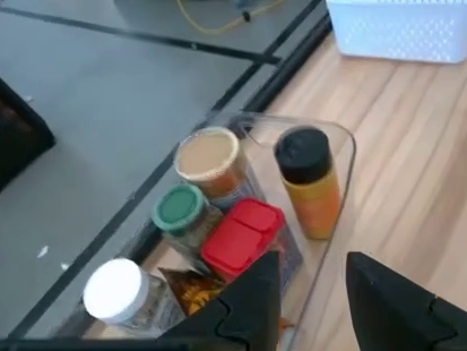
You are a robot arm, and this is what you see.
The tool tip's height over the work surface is 22.1 centimeters.
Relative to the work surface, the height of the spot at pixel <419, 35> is 4.2 centimeters.
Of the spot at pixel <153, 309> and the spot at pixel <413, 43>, the spot at pixel <153, 309> is higher.
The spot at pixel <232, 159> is 11.3 centimeters above the work surface.
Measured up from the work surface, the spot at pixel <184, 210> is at 11.0 centimeters.
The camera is 32.2 centimeters above the work surface.
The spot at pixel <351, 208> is 0.0 centimeters above the work surface.
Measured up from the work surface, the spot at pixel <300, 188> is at 8.8 centimeters.
